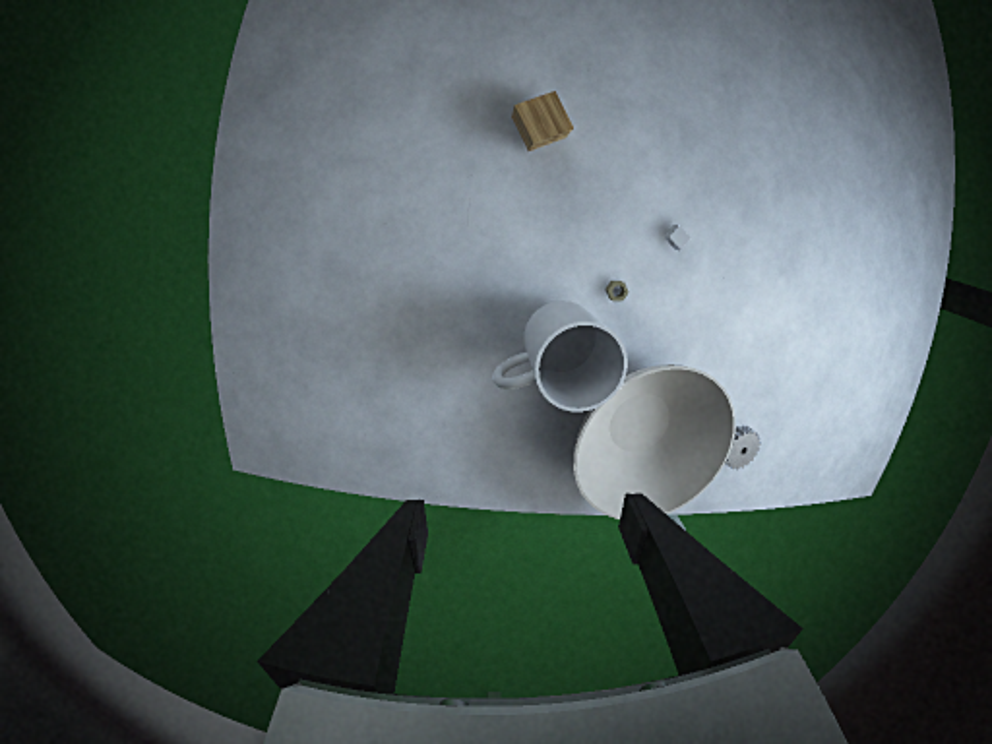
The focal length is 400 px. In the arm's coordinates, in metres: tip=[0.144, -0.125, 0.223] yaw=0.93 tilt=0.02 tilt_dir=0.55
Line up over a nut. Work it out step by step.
Nut: pixel (622, 293)
Spot straight below the gripper: (496, 316)
Gap right in the image ~ 0.125 m
Gap up in the image ~ 0.025 m
Image right, in the arm's axes = (cos(yaw), sin(yaw)) = (cos(0.93), sin(0.93)) = (0.598, 0.802)
Image up, in the arm's axes = (-sin(yaw), cos(yaw)) = (-0.802, 0.598)
Move = gap right * image right + gap up * image up = 0.125 * (0.598, 0.802) + 0.025 * (-0.802, 0.598) = (0.055, 0.115) m
Target = tip + move = (0.144, -0.125) + (0.055, 0.115) = (0.199, -0.010) m
Length of the move = sqrt(0.055**2 + 0.115**2) = 0.127 m
Lined up already (within 0.02 m)? 0.127 >= 0.02, so no
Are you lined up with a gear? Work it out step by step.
Gear: pixel (743, 448)
Spot straight below the gripper: (496, 316)
Gap right in the image ~ 0.316 m
Gap up in the image ~ -0.162 m
Image right, in the arm's axes = (cos(yaw), sin(yaw)) = (cos(0.93), sin(0.93)) = (0.598, 0.802)
Image up, in the arm's axes = (-sin(yaw), cos(yaw)) = (-0.802, 0.598)
Move = gap right * image right + gap up * image up = 0.316 * (0.598, 0.802) + (-0.162) * (-0.802, 0.598) = (0.319, 0.157) m
Target = tip + move = (0.144, -0.125) + (0.319, 0.157) = (0.463, 0.032) m
Length of the move = sqrt(0.319**2 + 0.157**2) = 0.356 m
Lined up (within 0.02 m)? 0.356 >= 0.02, so no
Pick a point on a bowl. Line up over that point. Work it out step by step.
Bowl: pixel (655, 440)
Spot straight below the gripper: (496, 316)
Gap right in the image ~ 0.188 m
Gap up in the image ~ -0.147 m
Image right, in the arm's axes = (cos(yaw), sin(yaw)) = (cos(0.93), sin(0.93)) = (0.598, 0.802)
Image up, in the arm's axes = (-sin(yaw), cos(yaw)) = (-0.802, 0.598)
Move = gap right * image right + gap up * image up = 0.188 * (0.598, 0.802) + (-0.147) * (-0.802, 0.598) = (0.230, 0.063) m
Target = tip + move = (0.144, -0.125) + (0.230, 0.063) = (0.374, -0.062) m
Length of the move = sqrt(0.230**2 + 0.063**2) = 0.238 m
Lined up already (within 0.02 m)? 0.238 >= 0.02, so no
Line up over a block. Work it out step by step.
Block: pixel (541, 121)
Spot straight below the gripper: (496, 316)
Gap right in the image ~ 0.038 m
Gap up in the image ~ 0.182 m
Image right, in the arm's axes = (cos(yaw), sin(yaw)) = (cos(0.93), sin(0.93)) = (0.598, 0.802)
Image up, in the arm's axes = (-sin(yaw), cos(yaw)) = (-0.802, 0.598)
Move = gap right * image right + gap up * image up = 0.038 * (0.598, 0.802) + 0.182 * (-0.802, 0.598) = (-0.123, 0.139) m
Target = tip + move = (0.144, -0.125) + (-0.123, 0.139) = (0.021, 0.014) m
Length of the move = sqrt((-0.123)**2 + 0.139**2) = 0.186 m
Lined up already (within 0.02 m)? 0.186 >= 0.02, so no
